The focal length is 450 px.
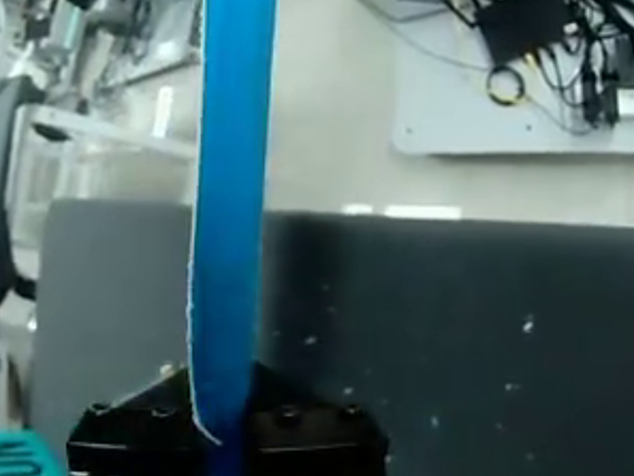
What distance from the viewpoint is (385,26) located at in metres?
1.108

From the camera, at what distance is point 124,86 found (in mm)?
2072

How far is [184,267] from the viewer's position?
1.146 ft

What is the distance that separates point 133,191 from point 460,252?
180.9 centimetres

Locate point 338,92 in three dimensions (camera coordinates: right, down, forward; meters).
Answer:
(0.068, -0.393, 1.197)

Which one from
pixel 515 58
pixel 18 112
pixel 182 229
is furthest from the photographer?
pixel 18 112

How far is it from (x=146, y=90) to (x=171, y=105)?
293 millimetres

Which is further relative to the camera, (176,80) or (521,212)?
(176,80)

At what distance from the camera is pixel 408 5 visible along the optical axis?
87.5 centimetres

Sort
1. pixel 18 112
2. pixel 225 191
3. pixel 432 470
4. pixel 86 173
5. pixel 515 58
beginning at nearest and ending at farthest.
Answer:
pixel 225 191, pixel 432 470, pixel 515 58, pixel 18 112, pixel 86 173

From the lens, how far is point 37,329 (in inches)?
23.80

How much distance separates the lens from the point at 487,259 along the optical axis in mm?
199

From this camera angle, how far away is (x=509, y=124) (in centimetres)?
83.1

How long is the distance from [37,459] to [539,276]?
2.185 ft

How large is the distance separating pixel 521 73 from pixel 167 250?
775mm

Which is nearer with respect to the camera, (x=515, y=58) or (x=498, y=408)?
(x=498, y=408)

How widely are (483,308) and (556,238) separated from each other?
0.046 metres

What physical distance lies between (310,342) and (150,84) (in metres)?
1.974

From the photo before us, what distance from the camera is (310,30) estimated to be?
1.288 meters

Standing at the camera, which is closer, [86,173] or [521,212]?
[521,212]

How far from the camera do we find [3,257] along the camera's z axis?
1023 millimetres

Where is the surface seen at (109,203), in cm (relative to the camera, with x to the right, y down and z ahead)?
(-22.7, -3.6, 46.0)

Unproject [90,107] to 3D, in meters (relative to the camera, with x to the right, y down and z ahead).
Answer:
(-1.326, -0.776, 2.363)
